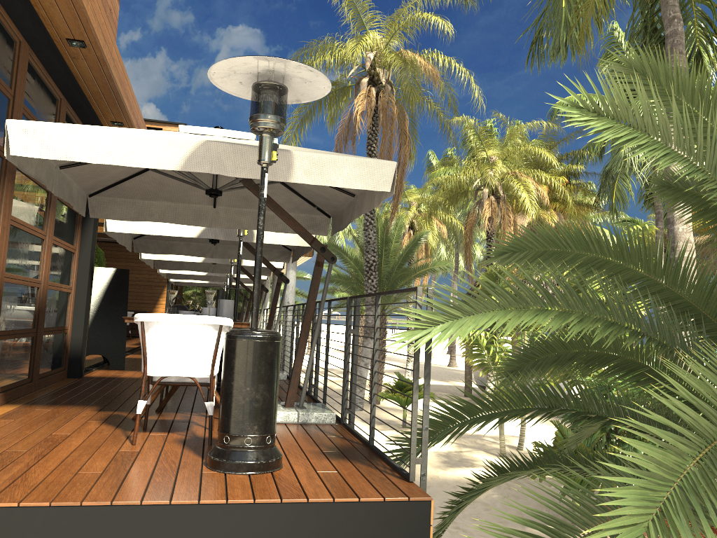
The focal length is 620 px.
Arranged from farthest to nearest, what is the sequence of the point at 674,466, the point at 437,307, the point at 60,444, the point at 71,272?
the point at 71,272 > the point at 60,444 > the point at 437,307 > the point at 674,466

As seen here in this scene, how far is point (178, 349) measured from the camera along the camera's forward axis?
379cm

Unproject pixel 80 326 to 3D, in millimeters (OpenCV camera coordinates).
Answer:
(-3200, 800, 7138)

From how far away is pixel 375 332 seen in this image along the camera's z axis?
402cm

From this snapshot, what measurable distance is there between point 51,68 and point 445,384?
86.9 ft

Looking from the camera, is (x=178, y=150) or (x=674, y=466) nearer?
(x=674, y=466)

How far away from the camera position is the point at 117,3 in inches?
302

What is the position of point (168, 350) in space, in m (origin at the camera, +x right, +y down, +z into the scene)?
(-1.16, 0.57, 3.78)

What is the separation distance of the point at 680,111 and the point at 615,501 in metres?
2.91

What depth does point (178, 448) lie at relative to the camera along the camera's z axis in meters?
3.66

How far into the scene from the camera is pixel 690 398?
1.88 meters

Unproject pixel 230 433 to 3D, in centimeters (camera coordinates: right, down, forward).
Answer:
(-66, 91, 320)

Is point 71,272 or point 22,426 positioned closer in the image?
point 22,426

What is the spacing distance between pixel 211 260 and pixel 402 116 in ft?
32.9

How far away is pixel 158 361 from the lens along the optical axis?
12.4 feet

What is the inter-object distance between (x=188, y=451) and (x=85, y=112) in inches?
172

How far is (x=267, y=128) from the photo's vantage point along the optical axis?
347 centimetres

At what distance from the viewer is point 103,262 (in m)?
15.4

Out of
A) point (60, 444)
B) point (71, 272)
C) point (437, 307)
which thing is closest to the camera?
point (437, 307)

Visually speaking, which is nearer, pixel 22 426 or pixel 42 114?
pixel 22 426

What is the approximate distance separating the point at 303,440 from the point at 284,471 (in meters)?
0.88

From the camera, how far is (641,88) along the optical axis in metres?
2.72

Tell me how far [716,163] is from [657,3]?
11845 millimetres
